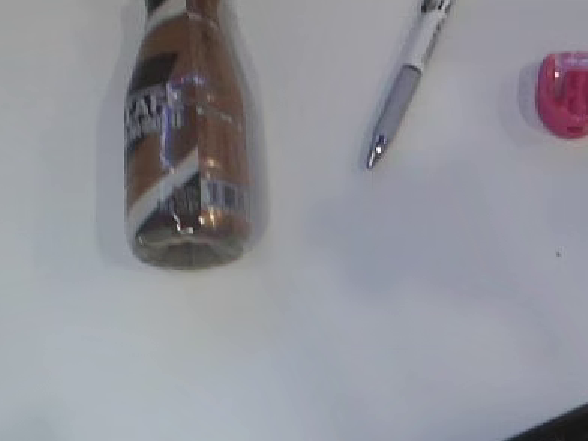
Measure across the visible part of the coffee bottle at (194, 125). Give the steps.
True size ≈ 5.6 cm
Edge pixels: (126, 125), (245, 125)
Size in the image = 245 − 126 = 119 px
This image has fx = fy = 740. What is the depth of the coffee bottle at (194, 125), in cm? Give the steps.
Depth = focal length × true size ÷ size in the image = 740 × 5.6 ÷ 119 = 34.8 cm
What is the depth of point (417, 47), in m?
0.38
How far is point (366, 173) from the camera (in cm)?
38.1
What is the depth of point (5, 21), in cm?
40.6
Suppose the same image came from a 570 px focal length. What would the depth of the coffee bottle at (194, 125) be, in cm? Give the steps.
Depth = focal length × true size ÷ size in the image = 570 × 5.6 ÷ 119 = 26.8 cm
